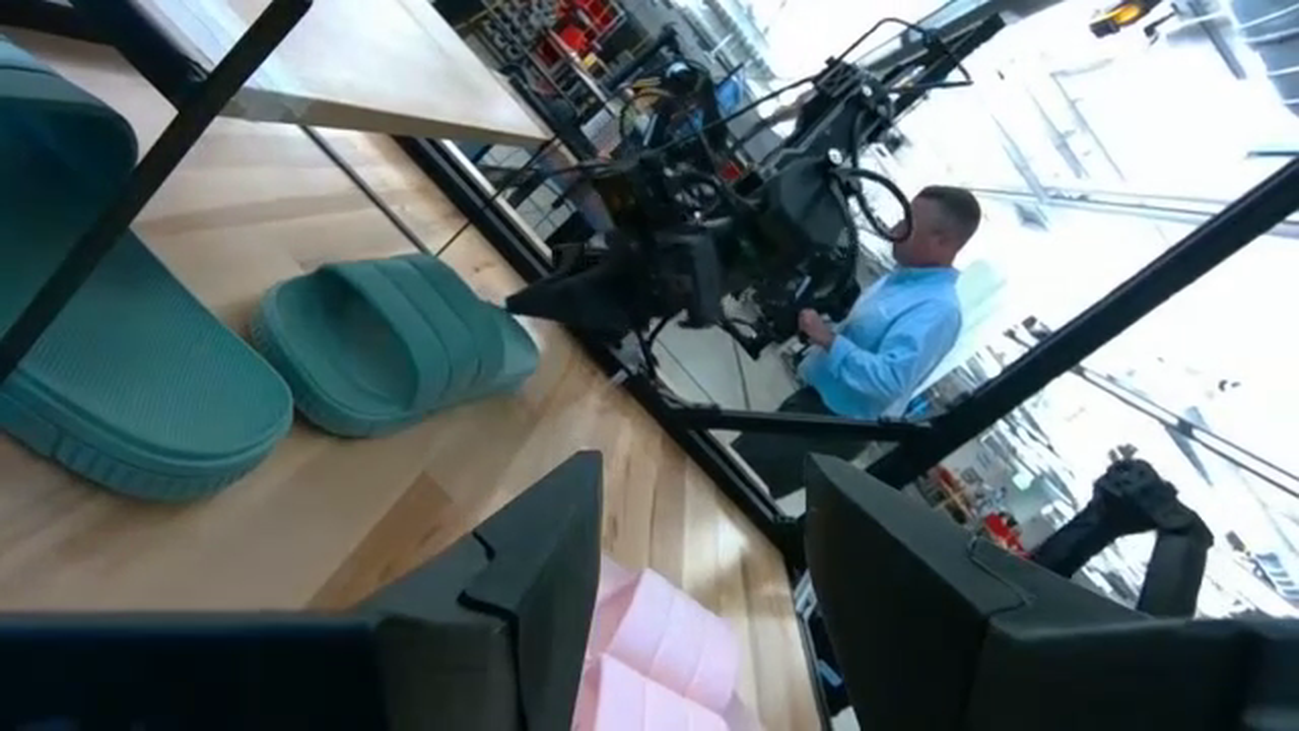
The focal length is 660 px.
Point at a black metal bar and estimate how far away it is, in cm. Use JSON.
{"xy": [1247, 220], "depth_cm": 61.5}
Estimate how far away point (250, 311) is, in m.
0.319
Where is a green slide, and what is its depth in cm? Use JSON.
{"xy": [386, 344], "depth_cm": 32.1}
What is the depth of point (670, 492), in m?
0.621
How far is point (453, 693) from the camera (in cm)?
4.2
